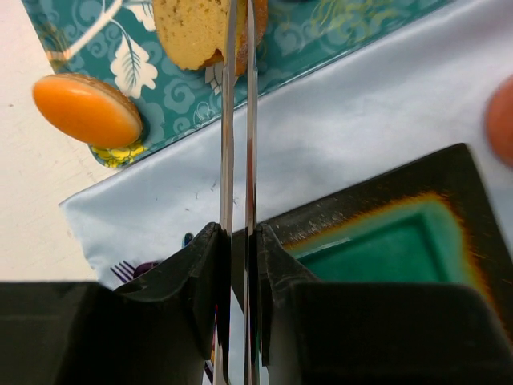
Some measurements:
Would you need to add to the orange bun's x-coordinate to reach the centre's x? yes
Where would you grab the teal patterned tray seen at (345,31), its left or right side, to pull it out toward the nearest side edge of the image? right
